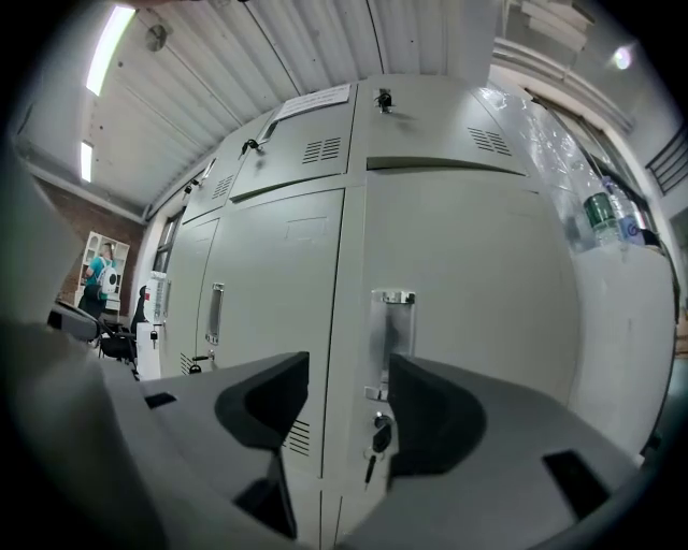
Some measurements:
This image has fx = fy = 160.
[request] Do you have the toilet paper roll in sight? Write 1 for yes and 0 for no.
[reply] 0
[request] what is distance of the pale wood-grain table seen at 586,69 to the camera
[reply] No pale wood-grain table visible.
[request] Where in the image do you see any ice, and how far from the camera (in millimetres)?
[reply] No ice in view.
